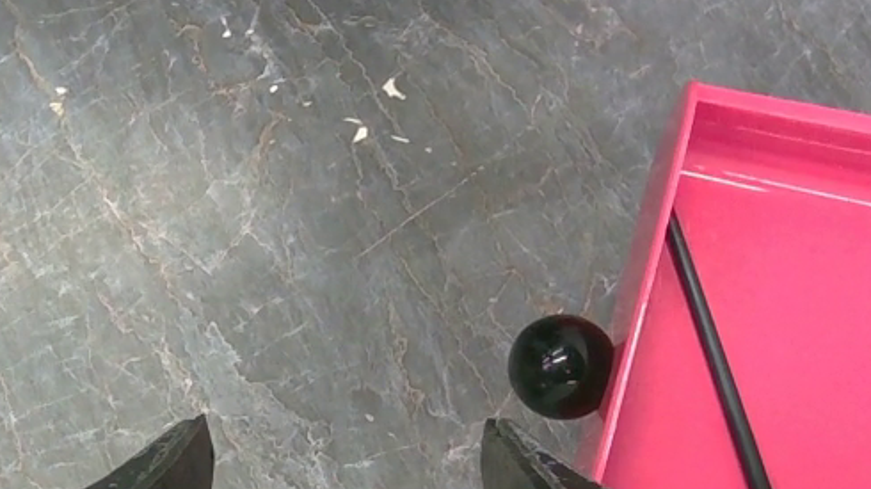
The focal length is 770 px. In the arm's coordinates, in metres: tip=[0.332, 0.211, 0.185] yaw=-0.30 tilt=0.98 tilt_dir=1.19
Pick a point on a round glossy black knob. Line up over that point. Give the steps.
Round glossy black knob: at (564, 349)
Spot straight below the gripper: (297, 423)
Offset right in the image ≈ 0.068 m
Offset up in the image ≈ 0.022 m
Image right, in the arm's axes = (cos(yaw), sin(yaw)) = (cos(-0.30), sin(-0.30)) = (0.955, -0.296)
Image up, in the arm's axes = (-sin(yaw), cos(yaw)) = (0.296, 0.955)
Move = offset right · image right + offset up · image up = 0.068 · (0.955, -0.296) + 0.022 · (0.296, 0.955) = (0.071, 0.001) m
New position = tip + move = (0.332, 0.211) + (0.071, 0.001) = (0.403, 0.212) m
Distance to move = √(0.071² + 0.001²) = 0.071 m
Lined up already (within 0.02 m)? 0.071 ≥ 0.02, so no
